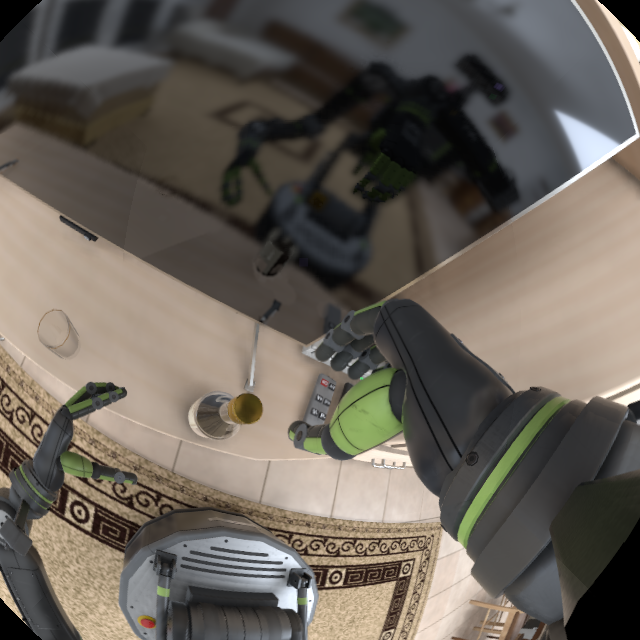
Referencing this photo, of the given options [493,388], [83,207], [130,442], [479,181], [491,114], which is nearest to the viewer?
[493,388]

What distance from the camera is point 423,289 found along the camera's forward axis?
671 millimetres

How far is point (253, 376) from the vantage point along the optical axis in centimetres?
47.8

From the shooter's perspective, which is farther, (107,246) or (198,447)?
(198,447)

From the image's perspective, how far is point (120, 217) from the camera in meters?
0.29

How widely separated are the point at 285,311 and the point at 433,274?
45.5 cm

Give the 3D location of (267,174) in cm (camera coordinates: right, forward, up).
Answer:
(-5.4, 22.9, 14.9)

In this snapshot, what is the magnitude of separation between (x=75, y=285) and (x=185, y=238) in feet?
0.95

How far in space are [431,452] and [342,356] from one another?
14.4 cm

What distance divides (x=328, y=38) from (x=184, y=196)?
239mm

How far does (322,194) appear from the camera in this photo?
0.788 ft

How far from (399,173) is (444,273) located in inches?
19.34

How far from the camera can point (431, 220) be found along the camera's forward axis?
0.24m

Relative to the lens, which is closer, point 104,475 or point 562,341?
point 104,475

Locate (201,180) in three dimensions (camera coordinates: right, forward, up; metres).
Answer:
(-0.135, 0.240, 0.159)

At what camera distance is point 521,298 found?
0.39 m

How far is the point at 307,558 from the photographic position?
643mm

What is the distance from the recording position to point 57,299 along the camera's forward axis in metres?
0.30

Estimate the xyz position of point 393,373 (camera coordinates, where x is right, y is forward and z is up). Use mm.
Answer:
(30, 98, -22)

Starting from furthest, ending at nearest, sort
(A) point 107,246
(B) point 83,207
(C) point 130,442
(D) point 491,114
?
(C) point 130,442 > (A) point 107,246 > (B) point 83,207 > (D) point 491,114

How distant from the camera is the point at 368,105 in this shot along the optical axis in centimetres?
15.6

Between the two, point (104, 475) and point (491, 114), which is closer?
point (491, 114)

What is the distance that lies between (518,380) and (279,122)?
49.8cm
